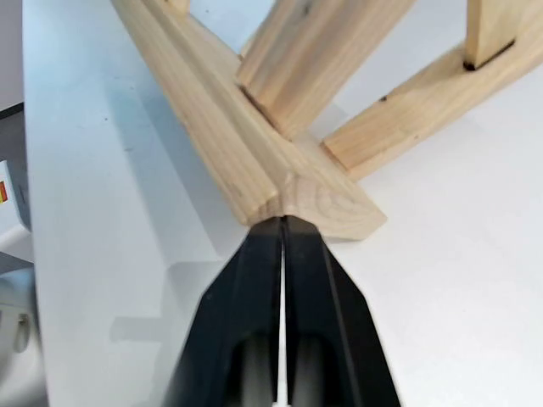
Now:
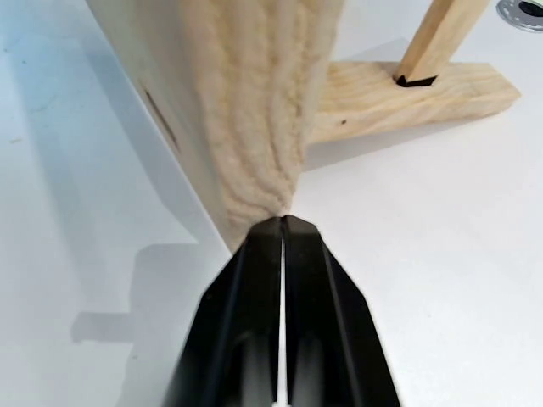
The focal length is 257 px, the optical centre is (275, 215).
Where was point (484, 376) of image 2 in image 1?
[523, 368]
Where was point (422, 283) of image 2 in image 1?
[468, 283]
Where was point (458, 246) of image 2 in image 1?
[503, 253]
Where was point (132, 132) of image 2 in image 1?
hidden
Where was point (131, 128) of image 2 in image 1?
hidden
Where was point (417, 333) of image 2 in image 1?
[461, 326]
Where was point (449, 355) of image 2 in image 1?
[491, 347]
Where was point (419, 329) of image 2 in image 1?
[464, 322]
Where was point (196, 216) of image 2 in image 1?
hidden
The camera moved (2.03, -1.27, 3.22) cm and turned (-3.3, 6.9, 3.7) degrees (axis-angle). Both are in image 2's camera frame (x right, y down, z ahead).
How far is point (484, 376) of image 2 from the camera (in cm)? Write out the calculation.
In image 1: (523, 368)
Lens distortion: too large to triangulate
Depth ≈ 12.9 cm
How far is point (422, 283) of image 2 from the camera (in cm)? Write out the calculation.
In image 1: (468, 283)
Lens distortion: small
With the camera's turn undone = (468, 283) rotated by (3.3, -6.9, -3.7) degrees = (425, 252)
Disparity in y = 252 - 283 = -31 px
Pixels from centre = 252 - 215 = 37 px
Depth = (focal length · move down - pixels from centre · move ahead) / disparity = (257 · (-1.27) - 37 · 3.22) / (-31) = (-326.39 - 119.14) / (-31) = -445.53 / (-31) = 14.4 cm
